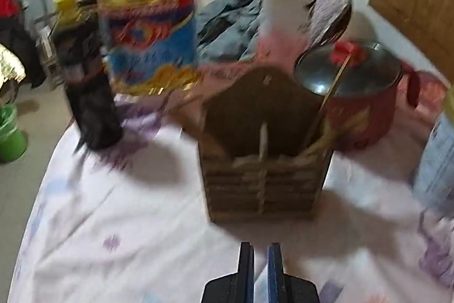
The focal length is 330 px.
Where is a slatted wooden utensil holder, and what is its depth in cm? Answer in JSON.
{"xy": [263, 177], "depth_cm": 36.7}
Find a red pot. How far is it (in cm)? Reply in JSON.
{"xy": [371, 77], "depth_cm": 44.1}
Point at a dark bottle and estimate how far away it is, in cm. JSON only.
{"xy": [95, 113], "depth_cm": 46.3}
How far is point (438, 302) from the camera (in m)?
0.36
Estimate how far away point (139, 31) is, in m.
0.46
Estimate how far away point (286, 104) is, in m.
0.36
